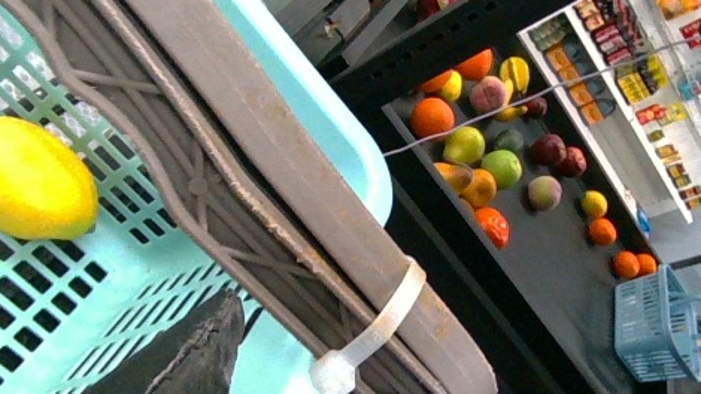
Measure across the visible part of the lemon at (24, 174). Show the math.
Real span ≈ 6.7 cm
Endpoints: (24, 120), (24, 241)
Apparent span = 241 − 120 = 121 px
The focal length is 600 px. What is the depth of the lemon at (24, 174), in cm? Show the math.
Distance = focal length × real span / apparent span = 600 × 6.7 / 121 = 33.2 cm
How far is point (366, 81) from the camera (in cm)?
78.7
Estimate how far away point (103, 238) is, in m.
0.390
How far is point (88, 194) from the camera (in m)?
0.340
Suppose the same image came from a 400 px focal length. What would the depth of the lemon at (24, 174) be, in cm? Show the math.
Distance = focal length × real span / apparent span = 400 × 6.7 / 121 = 22.1 cm
